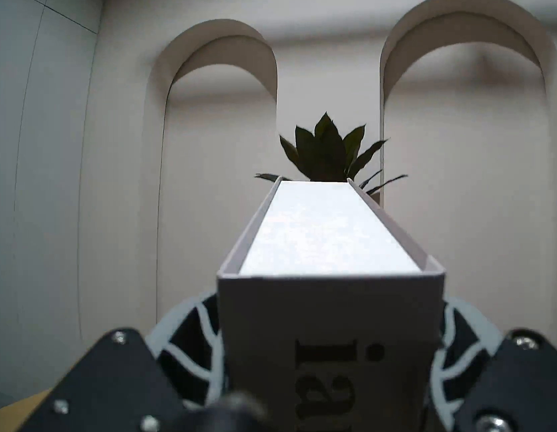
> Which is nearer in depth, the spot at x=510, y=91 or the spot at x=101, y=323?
spot at x=510, y=91
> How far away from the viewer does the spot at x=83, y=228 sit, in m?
1.92
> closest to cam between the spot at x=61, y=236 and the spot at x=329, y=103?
spot at x=329, y=103
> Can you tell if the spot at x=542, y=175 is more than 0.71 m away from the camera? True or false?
true
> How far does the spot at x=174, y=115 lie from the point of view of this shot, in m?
1.95
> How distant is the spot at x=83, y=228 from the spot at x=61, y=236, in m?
0.13
